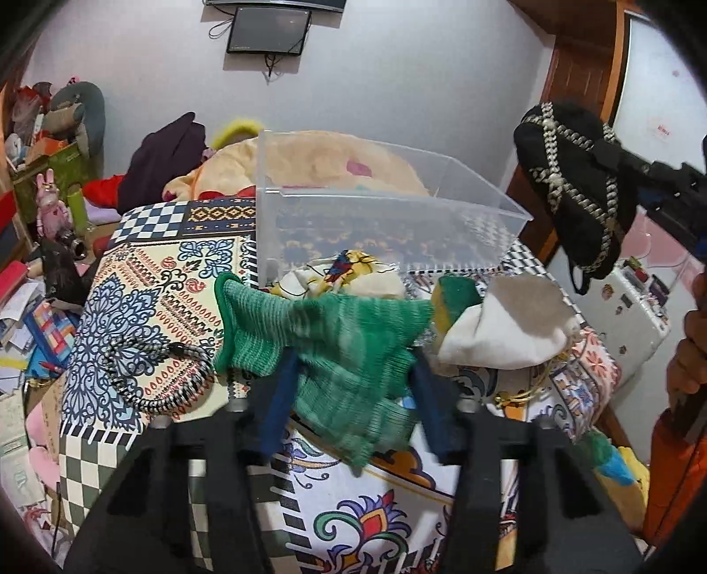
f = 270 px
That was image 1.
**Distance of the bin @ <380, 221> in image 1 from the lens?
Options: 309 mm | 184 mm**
184 mm

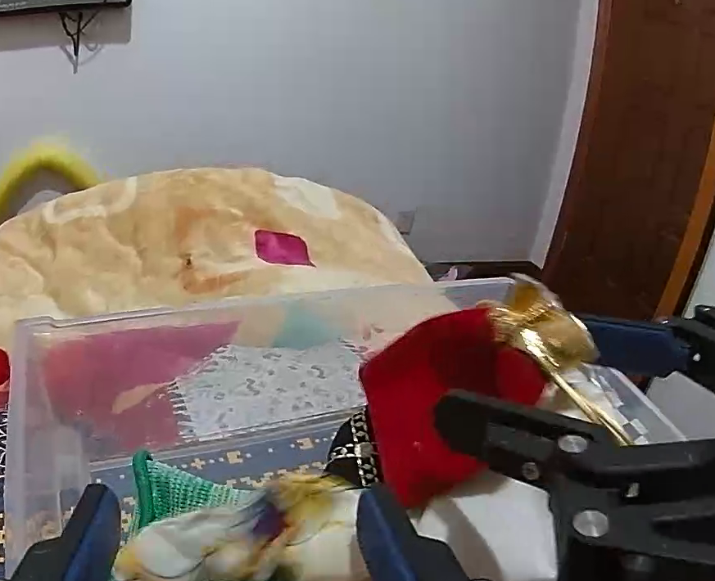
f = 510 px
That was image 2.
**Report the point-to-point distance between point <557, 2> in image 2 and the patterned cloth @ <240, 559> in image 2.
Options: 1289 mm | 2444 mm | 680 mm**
2444 mm

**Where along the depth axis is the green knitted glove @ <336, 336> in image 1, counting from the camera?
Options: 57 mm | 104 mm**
104 mm

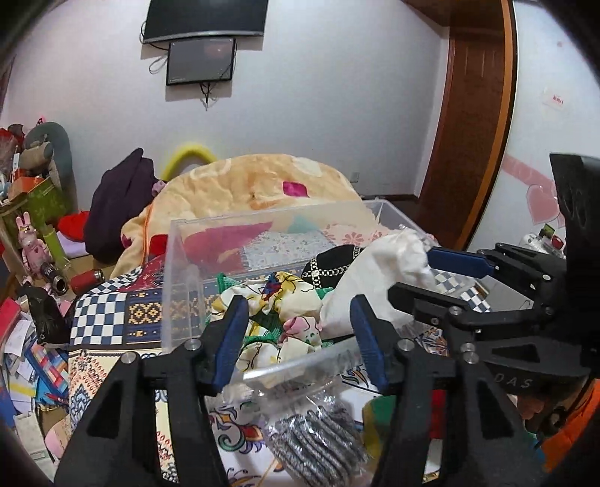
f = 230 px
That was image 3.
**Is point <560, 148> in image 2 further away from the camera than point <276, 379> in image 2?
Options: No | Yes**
Yes

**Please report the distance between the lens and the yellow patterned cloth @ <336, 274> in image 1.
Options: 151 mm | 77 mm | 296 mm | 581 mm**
151 mm

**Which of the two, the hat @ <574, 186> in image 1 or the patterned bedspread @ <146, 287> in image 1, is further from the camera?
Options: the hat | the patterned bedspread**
the patterned bedspread

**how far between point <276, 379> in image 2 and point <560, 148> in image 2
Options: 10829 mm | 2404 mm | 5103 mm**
2404 mm

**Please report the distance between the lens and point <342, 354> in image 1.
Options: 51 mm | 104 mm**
104 mm

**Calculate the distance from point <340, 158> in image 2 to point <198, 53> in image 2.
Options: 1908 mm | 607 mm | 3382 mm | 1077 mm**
607 mm

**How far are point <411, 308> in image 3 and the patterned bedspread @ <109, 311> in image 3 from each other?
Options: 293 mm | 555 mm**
293 mm

